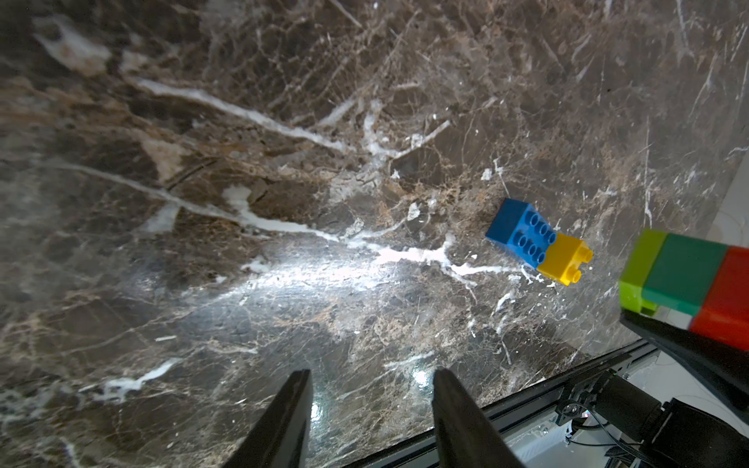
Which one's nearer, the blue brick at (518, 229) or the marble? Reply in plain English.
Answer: the marble
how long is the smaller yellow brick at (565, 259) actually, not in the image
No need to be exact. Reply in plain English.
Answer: It measures roughly 0.03 m.
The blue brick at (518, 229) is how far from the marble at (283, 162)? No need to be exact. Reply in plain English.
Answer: Estimated: 0.16 m.
